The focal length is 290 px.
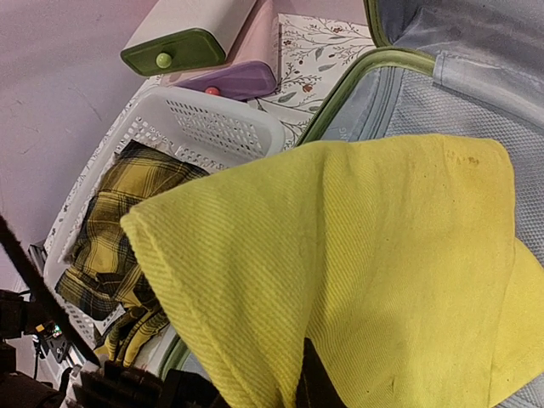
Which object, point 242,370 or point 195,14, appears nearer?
point 242,370

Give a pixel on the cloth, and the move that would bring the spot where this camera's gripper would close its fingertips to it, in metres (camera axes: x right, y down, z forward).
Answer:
(382, 256), offset (0.059, -0.023, 0.058)

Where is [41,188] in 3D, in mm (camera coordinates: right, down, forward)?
(-548, -34, 531)

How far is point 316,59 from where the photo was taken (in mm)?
429

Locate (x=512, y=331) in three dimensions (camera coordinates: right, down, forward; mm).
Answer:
(163, 88, 138)

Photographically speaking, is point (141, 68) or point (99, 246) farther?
point (141, 68)

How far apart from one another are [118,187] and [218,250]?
276mm

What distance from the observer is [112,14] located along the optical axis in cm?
48.1

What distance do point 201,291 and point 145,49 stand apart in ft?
1.417

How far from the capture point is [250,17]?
396 mm

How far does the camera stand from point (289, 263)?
0.271 ft

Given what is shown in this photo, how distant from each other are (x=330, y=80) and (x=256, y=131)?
18.1 cm

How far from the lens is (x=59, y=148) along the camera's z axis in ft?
1.756

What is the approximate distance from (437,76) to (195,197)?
0.847 feet

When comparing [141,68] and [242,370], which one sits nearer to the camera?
[242,370]

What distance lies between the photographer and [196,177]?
287 mm

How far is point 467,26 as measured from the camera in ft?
0.832

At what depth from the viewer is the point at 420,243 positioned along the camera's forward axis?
0.533ft
